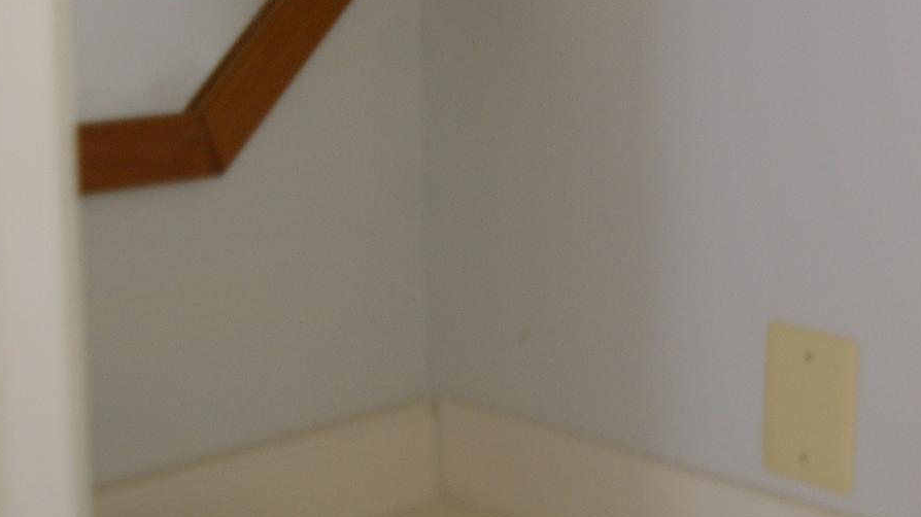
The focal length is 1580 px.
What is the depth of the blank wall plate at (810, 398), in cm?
127.4
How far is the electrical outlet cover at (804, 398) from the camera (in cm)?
127.4
